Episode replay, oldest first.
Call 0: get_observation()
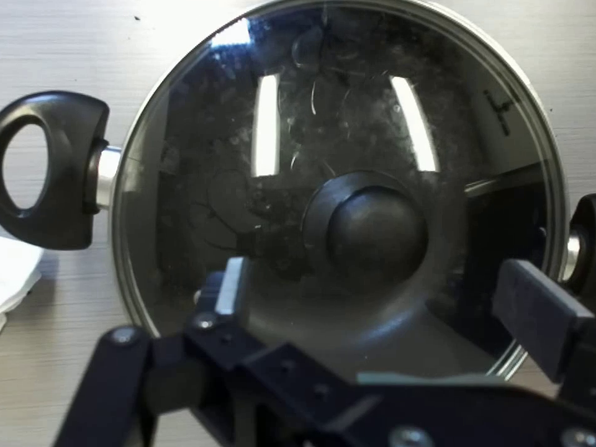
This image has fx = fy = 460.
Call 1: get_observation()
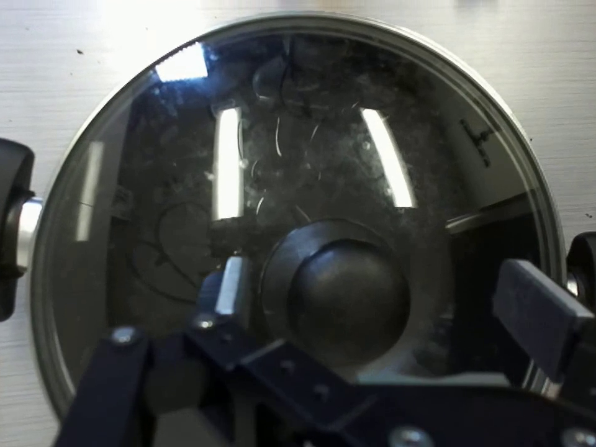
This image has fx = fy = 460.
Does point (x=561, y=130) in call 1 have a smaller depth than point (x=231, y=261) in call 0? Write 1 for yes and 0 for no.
0

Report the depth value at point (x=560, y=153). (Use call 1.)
13.8 inches

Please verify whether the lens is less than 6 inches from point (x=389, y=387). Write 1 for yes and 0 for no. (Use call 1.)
1

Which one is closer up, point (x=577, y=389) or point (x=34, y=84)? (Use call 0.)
point (x=577, y=389)

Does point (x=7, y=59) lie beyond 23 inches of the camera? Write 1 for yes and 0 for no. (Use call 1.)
0

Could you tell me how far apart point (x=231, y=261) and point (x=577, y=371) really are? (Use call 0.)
3.9 inches

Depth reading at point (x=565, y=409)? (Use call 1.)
3.2 inches

